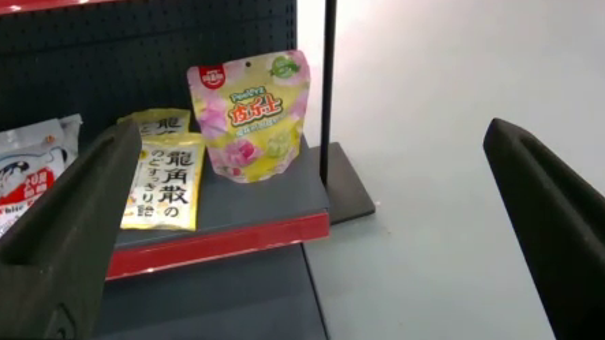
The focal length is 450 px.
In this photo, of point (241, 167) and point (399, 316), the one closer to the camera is point (241, 167).
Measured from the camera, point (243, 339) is 962 mm away.
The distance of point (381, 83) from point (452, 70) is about 315 mm.
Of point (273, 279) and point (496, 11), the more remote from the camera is point (496, 11).
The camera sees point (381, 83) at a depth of 1769 mm.
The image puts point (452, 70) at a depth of 1843 mm.
